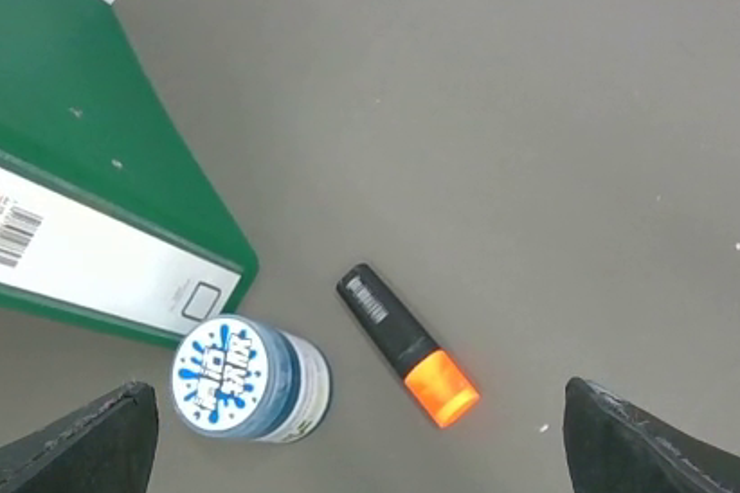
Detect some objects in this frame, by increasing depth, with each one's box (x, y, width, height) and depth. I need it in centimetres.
blue white round container: [171, 315, 160, 128], 36.0 cm
black orange highlighter: [337, 263, 144, 165], 37.5 cm

